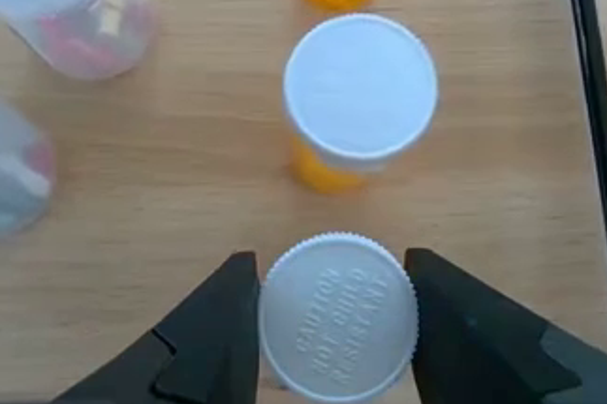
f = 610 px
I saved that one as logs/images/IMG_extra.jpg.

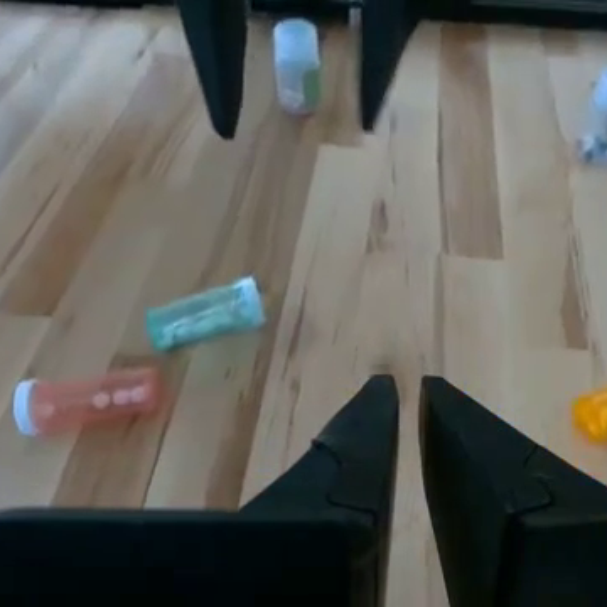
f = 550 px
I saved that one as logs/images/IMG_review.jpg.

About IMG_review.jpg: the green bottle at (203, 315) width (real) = 2.6 cm.
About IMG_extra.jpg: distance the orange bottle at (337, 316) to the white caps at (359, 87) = 3.8 cm.
